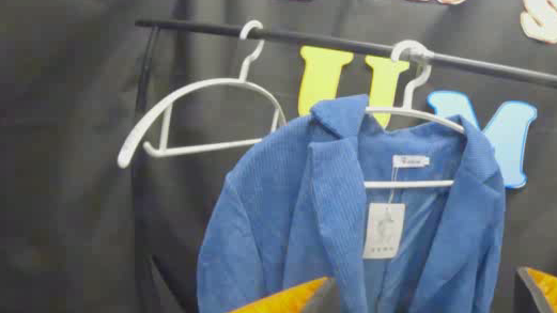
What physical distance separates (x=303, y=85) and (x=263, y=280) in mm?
793

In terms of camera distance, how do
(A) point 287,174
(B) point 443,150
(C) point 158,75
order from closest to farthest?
(A) point 287,174 < (B) point 443,150 < (C) point 158,75

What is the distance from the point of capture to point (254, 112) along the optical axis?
1060 millimetres

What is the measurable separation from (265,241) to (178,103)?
0.885 metres

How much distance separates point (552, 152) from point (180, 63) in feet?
4.175

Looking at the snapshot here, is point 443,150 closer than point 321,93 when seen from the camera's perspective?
Yes

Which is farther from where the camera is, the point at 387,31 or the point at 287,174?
the point at 387,31

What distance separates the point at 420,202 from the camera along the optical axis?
445 millimetres

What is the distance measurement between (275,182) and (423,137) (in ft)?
0.754

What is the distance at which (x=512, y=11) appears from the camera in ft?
2.523

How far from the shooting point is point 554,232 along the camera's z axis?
0.774 meters

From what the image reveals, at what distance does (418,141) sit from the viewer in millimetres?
439

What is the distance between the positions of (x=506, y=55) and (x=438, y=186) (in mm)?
690

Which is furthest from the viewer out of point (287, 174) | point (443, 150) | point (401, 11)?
point (401, 11)

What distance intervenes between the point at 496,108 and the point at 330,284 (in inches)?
38.14

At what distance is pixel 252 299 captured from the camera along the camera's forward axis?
37.4cm

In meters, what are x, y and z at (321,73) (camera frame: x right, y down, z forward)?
(0.126, -0.292, 1.030)

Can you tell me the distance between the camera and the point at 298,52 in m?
1.053

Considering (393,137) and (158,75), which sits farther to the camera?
(158,75)

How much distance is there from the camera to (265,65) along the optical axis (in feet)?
3.540

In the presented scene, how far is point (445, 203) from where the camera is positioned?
443mm

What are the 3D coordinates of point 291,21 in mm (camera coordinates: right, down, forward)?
(17, -500, 1070)

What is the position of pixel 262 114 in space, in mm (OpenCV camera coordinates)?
(-52, -141, 1053)
